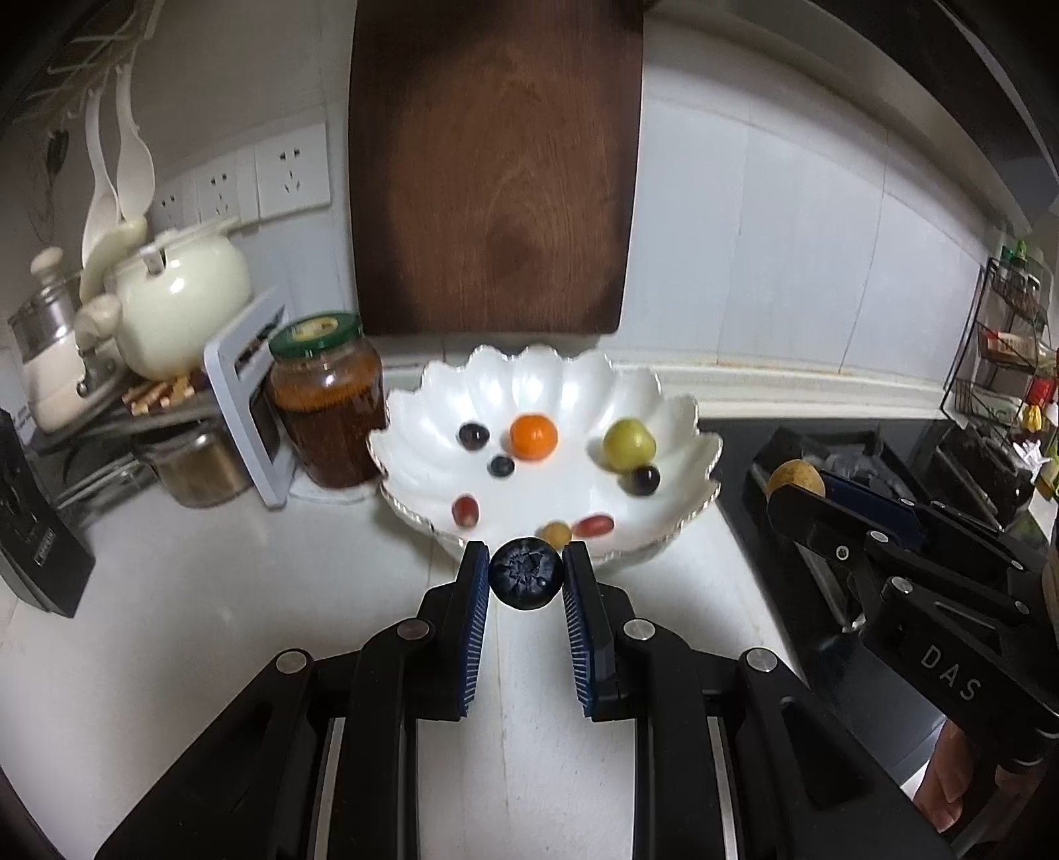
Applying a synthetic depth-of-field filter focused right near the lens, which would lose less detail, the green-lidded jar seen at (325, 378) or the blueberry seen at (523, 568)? the blueberry
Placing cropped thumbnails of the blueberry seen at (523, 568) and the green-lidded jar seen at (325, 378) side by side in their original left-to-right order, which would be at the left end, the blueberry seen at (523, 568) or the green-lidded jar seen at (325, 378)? the green-lidded jar
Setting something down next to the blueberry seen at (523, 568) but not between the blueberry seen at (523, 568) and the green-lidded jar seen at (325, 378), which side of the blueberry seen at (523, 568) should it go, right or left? right
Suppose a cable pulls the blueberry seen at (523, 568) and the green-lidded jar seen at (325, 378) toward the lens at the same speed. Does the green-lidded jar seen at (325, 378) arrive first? no
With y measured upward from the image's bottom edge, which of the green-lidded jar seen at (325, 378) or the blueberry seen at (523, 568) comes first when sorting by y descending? the green-lidded jar
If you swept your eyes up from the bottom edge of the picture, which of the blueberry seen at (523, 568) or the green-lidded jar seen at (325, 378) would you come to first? the blueberry
